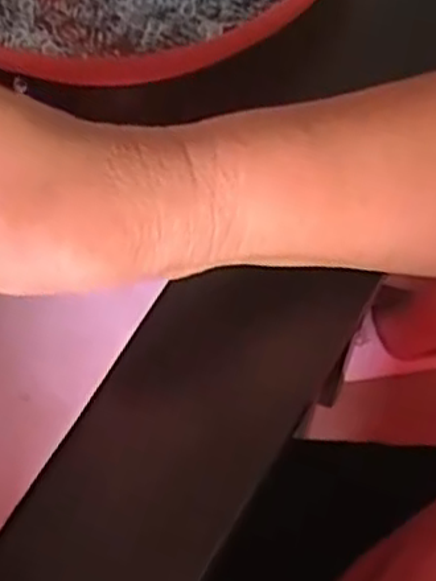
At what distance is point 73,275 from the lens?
223 millimetres

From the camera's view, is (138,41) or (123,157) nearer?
(123,157)

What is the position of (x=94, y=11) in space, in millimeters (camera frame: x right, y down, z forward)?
(-58, -132, 393)

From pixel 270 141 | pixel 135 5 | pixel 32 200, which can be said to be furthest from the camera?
pixel 135 5

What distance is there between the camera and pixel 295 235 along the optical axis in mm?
262

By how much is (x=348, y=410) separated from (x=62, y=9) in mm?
799

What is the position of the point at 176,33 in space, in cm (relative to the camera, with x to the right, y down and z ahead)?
(-1.9, -11.7, 37.9)

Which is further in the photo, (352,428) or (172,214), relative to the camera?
(352,428)

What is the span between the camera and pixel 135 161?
230mm

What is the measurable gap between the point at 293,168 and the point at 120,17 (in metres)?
0.171

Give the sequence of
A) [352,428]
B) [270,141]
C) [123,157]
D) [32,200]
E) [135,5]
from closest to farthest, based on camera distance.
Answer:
[32,200] → [123,157] → [270,141] → [135,5] → [352,428]

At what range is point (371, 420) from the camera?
1.095 meters

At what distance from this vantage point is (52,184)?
0.211m

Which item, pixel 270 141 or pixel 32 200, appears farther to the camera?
pixel 270 141

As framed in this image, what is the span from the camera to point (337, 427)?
109.4 centimetres

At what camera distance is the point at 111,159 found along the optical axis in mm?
226

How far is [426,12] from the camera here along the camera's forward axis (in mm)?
478

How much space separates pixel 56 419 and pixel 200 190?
4.26 inches

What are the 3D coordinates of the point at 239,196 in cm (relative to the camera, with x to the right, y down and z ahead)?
(0.7, -2.8, 24.8)

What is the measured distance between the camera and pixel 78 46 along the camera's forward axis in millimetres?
390

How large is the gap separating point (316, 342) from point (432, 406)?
80.1cm

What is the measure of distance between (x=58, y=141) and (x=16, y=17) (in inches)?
7.85

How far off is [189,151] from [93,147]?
32 millimetres
